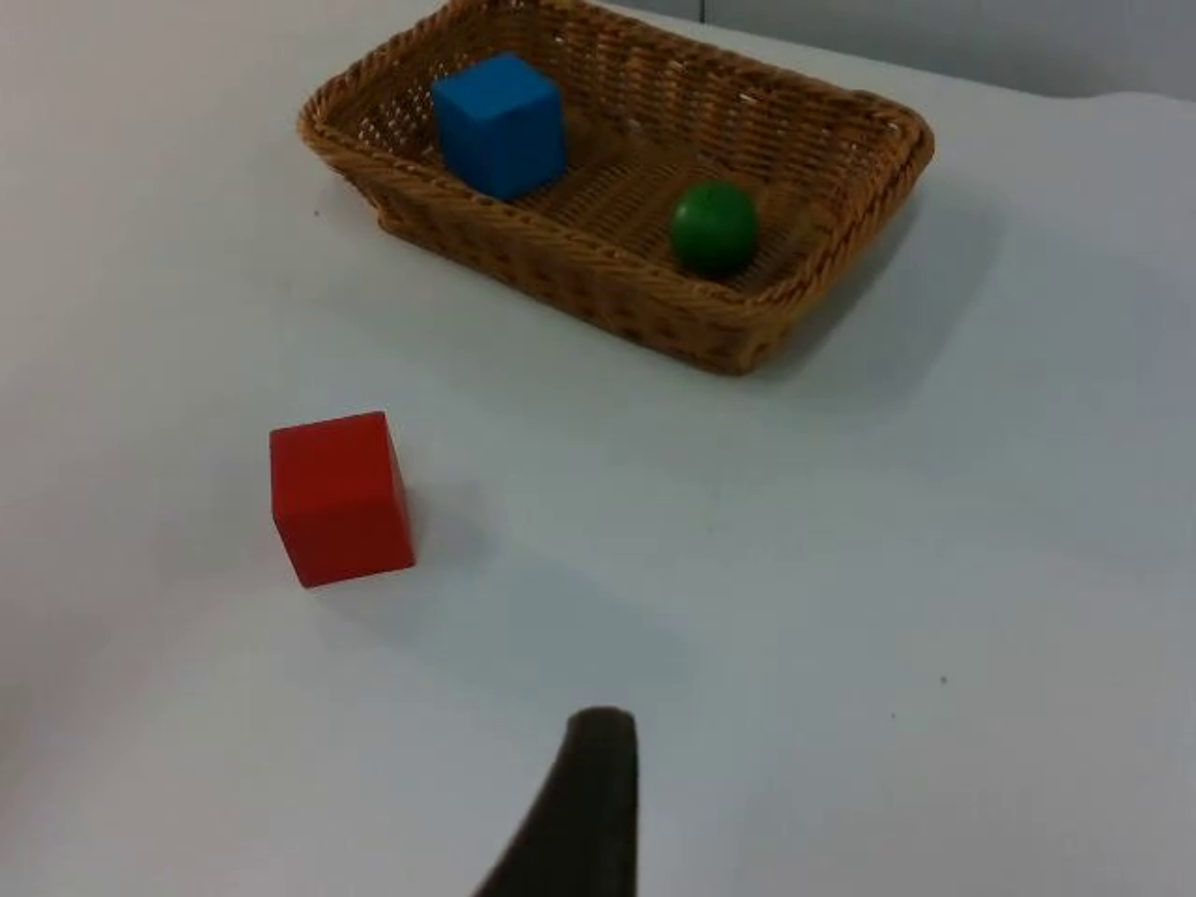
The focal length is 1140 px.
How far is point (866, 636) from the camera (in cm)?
44.7
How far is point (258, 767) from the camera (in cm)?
42.0
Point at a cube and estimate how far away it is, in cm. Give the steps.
Location: (341, 499)
Endpoints: (322, 420), (352, 578)
Span in pixels = √((352 − 322)² + (578 − 420)²) = 161 px
Physical span ≈ 6.6 cm
Depth = focal length × physical span / span in pixels = 1140 × 6.6 / 161 = 46.7 cm
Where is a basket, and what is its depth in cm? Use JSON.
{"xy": [559, 262], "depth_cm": 52.6}
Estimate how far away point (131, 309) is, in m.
0.596
